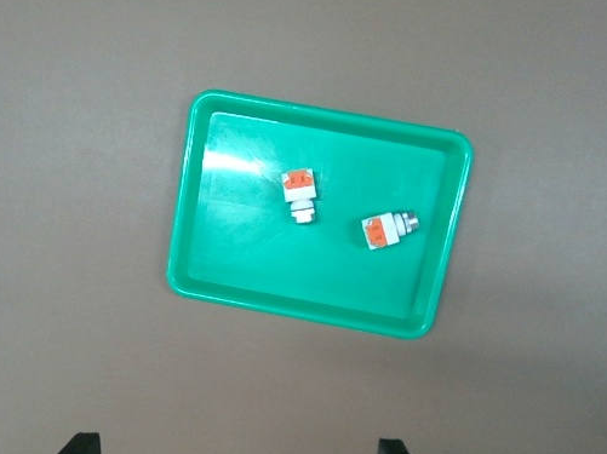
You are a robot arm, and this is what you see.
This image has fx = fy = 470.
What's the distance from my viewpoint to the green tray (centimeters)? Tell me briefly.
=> 60.7 centimetres.
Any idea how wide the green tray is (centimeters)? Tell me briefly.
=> Something like 33.8 centimetres.
